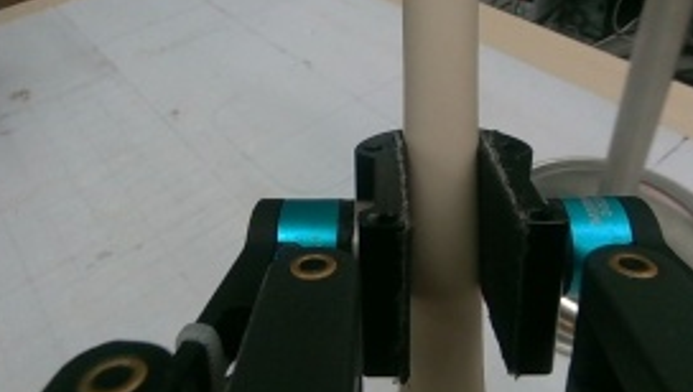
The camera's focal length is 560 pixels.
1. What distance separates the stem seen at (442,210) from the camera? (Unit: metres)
Maybe 0.099 metres.
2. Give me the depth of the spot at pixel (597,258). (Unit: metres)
The camera is 0.066 metres from the spot at pixel (597,258).
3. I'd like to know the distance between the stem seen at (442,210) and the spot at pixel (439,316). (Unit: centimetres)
Estimated: 2.0 centimetres.
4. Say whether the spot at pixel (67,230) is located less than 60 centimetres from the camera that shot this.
Yes
